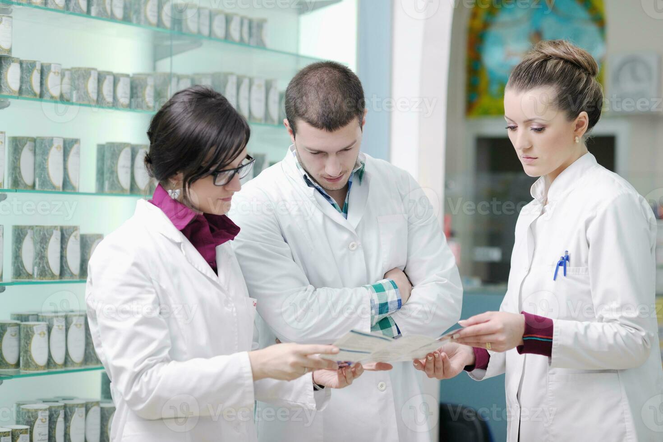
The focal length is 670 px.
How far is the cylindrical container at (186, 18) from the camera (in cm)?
304.1
